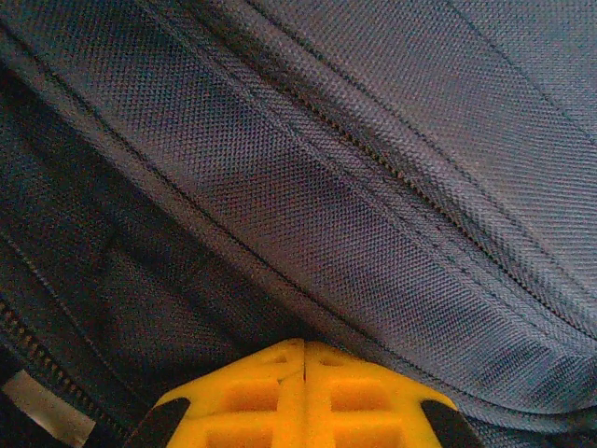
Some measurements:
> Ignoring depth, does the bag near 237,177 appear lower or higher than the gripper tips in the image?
higher
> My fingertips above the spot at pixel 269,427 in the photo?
yes
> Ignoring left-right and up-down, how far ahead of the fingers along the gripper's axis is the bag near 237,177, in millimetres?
10
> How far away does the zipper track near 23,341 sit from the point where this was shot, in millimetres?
80
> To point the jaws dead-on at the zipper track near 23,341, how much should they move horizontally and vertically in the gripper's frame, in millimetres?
left by 61, up by 14
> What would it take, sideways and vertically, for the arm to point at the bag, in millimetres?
left by 15, up by 45
